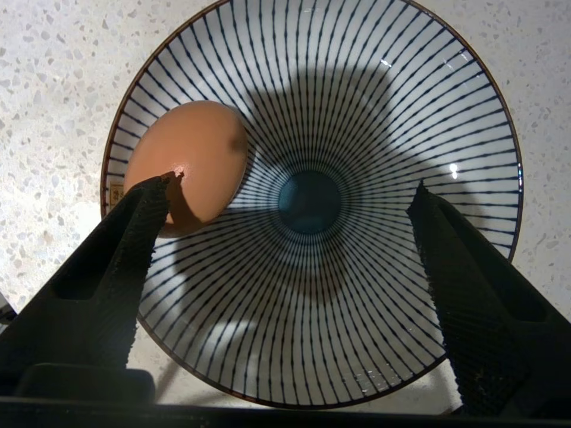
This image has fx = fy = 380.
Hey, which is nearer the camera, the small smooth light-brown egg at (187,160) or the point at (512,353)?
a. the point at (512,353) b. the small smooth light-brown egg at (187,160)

a.

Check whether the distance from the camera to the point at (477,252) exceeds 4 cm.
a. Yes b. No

a.

